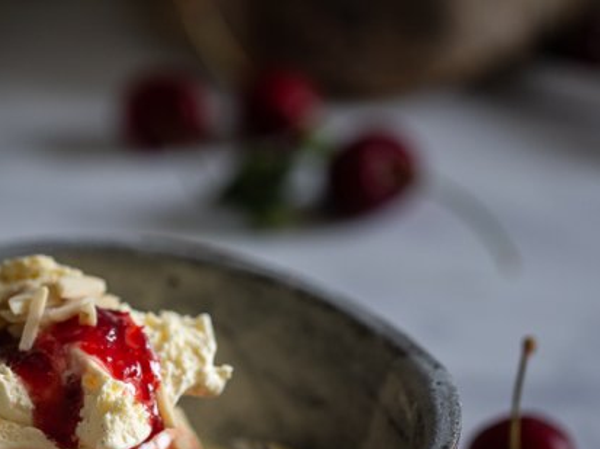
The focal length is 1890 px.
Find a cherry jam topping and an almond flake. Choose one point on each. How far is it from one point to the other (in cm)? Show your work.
Cherry jam topping: pixel (67, 404), depth ≈ 41.3 cm
Almond flake: pixel (34, 318), depth ≈ 41.9 cm
Difference across the image ≈ 2.1 cm
Depth difference = 41.9 − 41.3 = 0.6 cm
Straight-line distance = √(difference across the image² + depth difference²) = √(2.1² + 0.6²) = 2.2 cm
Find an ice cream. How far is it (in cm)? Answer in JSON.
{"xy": [38, 448], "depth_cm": 40.9}
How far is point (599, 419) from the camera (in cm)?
54.8
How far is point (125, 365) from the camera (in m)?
0.420
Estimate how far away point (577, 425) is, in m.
0.544
